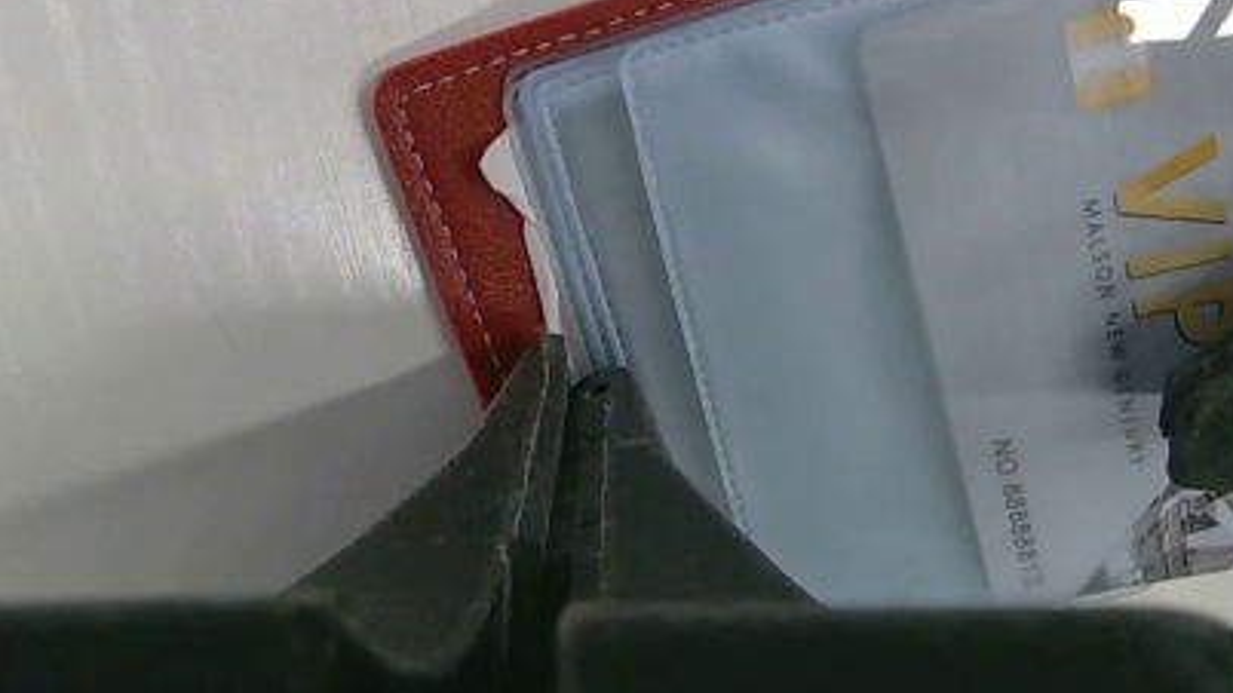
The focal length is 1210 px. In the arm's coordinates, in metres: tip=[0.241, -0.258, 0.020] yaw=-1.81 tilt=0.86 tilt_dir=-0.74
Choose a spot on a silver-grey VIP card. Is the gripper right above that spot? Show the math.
Silver-grey VIP card: at (1130, 145)
Where the gripper would land: (565, 382)
Gap right in the picture ~ 0.055 m
Gap up in the picture ~ 0.031 m
Picture right, in the arm's axes = (cos(yaw), sin(yaw)) = (cos(-1.81), sin(-1.81)) = (-0.237, -0.972)
Picture up, in the arm's axes = (-sin(yaw), cos(yaw)) = (0.972, -0.237)
Move = gap right * picture right + gap up * picture up = 0.055 * (-0.237, -0.972) + 0.031 * (0.972, -0.237) = (0.017, -0.061) m
New position = tip + move = (0.241, -0.258) + (0.017, -0.061) = (0.258, -0.319) m
Length of the move = sqrt(0.017**2 + (-0.061)**2) = 0.063 m
Lined up (within 0.02 m)? 0.063 >= 0.02, so no
